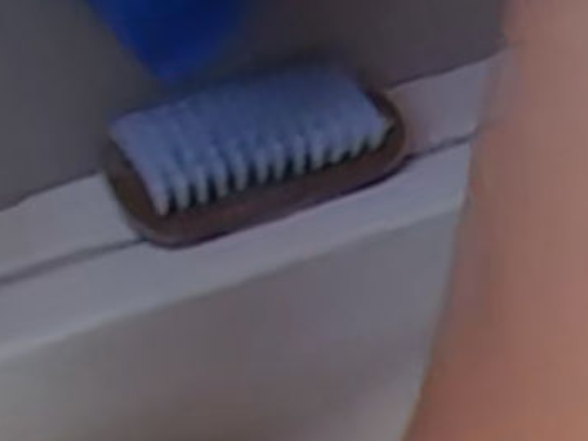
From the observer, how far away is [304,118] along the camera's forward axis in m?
0.537

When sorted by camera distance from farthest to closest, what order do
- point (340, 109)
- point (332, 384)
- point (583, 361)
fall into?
point (332, 384)
point (340, 109)
point (583, 361)

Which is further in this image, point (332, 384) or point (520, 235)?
point (332, 384)

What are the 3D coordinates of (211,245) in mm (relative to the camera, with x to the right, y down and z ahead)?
(-33, 10, 536)

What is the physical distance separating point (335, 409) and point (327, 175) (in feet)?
0.423

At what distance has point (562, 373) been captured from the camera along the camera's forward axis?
0.773 feet

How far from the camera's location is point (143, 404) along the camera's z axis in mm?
556

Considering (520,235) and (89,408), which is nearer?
(520,235)

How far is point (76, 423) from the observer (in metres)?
0.545

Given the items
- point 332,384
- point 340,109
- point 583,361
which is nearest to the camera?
point 583,361

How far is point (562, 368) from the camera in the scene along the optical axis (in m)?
0.235

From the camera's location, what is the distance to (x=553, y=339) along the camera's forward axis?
234 millimetres

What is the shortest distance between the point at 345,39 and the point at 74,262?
14.8 cm

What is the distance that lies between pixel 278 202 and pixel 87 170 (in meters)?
0.087

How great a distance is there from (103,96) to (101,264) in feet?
0.222

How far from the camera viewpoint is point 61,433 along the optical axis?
0.545m

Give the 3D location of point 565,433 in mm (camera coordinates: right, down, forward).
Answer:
(50, 40, 240)

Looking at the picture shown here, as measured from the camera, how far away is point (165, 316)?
0.524 metres

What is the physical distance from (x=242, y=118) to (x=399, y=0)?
0.085 meters

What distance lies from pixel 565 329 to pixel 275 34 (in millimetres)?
324

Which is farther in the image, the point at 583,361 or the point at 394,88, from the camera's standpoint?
the point at 394,88

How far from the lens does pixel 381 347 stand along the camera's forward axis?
1.958 ft

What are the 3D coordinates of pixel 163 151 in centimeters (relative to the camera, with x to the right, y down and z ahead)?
(-5.1, -2.7, 52.1)
